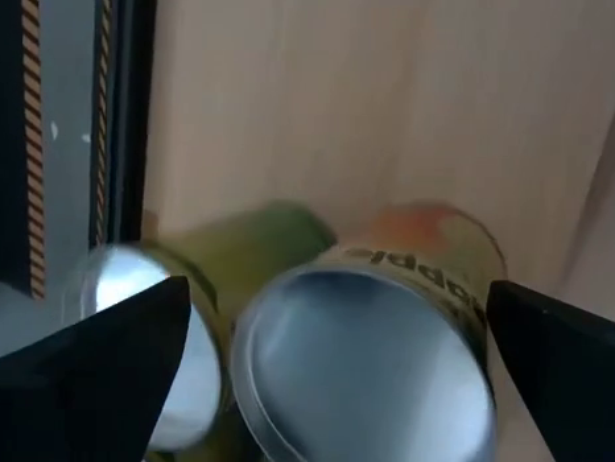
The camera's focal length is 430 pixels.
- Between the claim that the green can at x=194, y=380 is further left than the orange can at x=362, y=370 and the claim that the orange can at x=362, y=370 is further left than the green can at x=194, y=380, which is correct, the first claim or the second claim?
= the first claim
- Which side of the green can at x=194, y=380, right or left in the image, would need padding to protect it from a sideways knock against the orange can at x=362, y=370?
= right
